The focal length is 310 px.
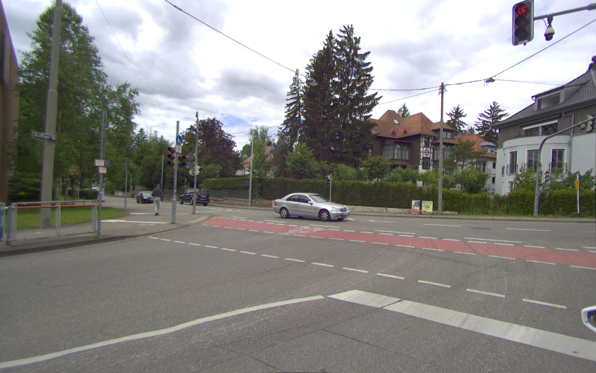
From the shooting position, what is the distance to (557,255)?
7062 millimetres

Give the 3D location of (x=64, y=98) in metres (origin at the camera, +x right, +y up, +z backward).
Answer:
(-13.03, 4.82, -16.90)

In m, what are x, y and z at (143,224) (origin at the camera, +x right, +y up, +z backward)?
(-5.96, -1.32, -11.61)

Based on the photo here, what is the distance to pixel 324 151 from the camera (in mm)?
41210

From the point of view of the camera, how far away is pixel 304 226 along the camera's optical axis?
12.2 metres

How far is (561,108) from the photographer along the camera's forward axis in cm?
3053

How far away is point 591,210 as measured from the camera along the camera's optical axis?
22.3m

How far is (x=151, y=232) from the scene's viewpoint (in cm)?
1040

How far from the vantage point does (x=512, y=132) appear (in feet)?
121

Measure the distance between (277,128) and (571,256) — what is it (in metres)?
57.5

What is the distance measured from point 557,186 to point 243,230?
30.3m

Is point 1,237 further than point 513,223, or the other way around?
point 513,223

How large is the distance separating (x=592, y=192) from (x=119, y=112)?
34.0 metres

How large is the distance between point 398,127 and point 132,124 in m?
47.1

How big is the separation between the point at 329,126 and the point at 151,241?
34.1 m

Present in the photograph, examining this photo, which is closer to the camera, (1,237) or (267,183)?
(1,237)

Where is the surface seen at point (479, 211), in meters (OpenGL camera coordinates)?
(14.05, -1.68, -23.94)

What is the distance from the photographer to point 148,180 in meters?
62.6

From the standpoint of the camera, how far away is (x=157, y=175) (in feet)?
196

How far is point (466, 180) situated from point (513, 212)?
13536 millimetres

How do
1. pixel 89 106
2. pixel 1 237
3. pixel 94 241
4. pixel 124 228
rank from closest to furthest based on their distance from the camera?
1. pixel 1 237
2. pixel 94 241
3. pixel 124 228
4. pixel 89 106

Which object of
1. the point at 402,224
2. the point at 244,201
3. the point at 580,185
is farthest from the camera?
the point at 244,201
